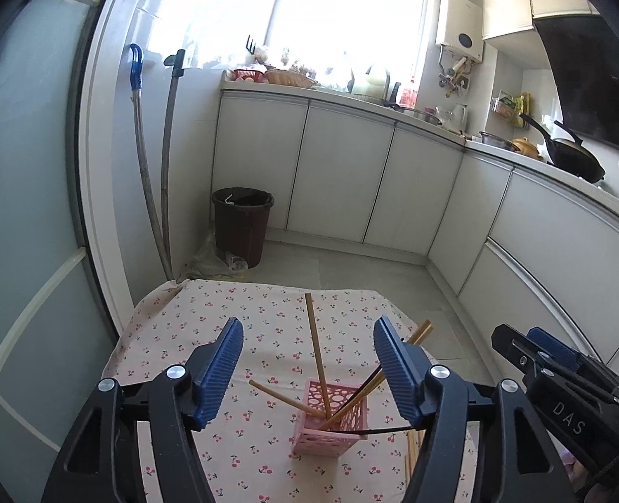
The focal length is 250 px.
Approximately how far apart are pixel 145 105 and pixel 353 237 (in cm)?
109.5

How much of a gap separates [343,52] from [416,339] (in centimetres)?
182.3

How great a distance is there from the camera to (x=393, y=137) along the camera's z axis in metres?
1.045

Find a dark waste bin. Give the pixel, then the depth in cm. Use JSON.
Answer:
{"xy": [242, 225], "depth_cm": 94.7}

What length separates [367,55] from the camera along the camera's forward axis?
4.385 ft

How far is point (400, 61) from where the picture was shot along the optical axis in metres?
1.328

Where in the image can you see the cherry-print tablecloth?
(227, 312)

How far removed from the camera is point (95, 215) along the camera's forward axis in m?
0.272

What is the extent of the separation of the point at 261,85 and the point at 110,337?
1.059 meters

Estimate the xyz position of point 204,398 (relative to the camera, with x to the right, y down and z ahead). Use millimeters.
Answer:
(-30, 42, 60)

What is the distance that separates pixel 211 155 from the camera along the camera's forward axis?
1048mm

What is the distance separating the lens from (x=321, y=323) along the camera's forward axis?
1.645 feet

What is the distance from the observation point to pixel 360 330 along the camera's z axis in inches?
19.71

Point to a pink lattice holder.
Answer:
(329, 427)

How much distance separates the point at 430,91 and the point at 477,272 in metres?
1.277

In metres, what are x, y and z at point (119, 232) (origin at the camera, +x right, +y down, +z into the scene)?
(-0.446, -0.049, 0.475)

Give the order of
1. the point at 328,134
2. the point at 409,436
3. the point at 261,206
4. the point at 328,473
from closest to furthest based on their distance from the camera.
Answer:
1. the point at 328,473
2. the point at 409,436
3. the point at 261,206
4. the point at 328,134

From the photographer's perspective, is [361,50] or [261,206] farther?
[361,50]

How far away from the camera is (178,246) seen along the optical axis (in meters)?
0.869

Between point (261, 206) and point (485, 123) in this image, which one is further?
point (485, 123)
